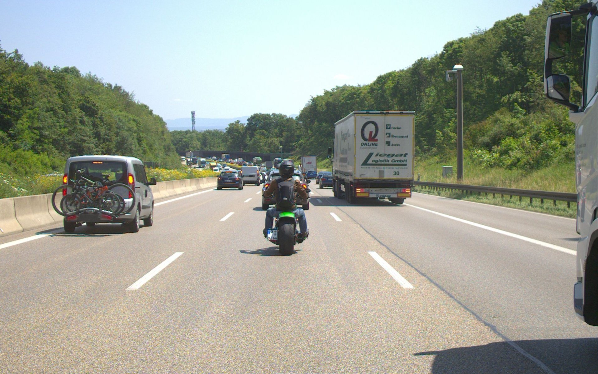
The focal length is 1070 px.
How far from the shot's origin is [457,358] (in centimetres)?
865

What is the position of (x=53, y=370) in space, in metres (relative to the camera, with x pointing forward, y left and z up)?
(8.11, 1.85, -1.41)

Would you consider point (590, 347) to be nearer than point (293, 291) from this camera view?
Yes

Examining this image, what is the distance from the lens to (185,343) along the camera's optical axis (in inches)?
370

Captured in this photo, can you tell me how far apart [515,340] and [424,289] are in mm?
4020

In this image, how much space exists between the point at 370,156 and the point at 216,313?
109 ft

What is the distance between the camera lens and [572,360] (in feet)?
27.9

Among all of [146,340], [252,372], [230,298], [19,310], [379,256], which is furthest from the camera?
[379,256]

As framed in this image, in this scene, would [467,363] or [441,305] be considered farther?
[441,305]

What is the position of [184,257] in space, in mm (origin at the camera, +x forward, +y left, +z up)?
(18535, 1954, -1275)

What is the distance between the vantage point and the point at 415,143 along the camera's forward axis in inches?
1742

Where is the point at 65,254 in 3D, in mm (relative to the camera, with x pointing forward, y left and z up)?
(18964, 4118, -1257)

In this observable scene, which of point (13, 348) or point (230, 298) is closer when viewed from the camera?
point (13, 348)

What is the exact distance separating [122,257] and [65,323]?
7886mm

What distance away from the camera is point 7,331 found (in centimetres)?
1007

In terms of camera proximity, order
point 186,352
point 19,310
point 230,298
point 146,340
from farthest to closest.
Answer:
point 230,298 → point 19,310 → point 146,340 → point 186,352

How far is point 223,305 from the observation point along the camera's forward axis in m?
12.0

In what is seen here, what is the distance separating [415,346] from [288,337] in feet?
3.83

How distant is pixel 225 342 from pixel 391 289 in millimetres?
4656

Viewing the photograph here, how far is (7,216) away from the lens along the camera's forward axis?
23.9 m

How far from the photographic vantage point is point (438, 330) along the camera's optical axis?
10.3 meters

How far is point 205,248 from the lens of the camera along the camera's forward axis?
20.2m

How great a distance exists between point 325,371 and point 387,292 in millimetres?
5308
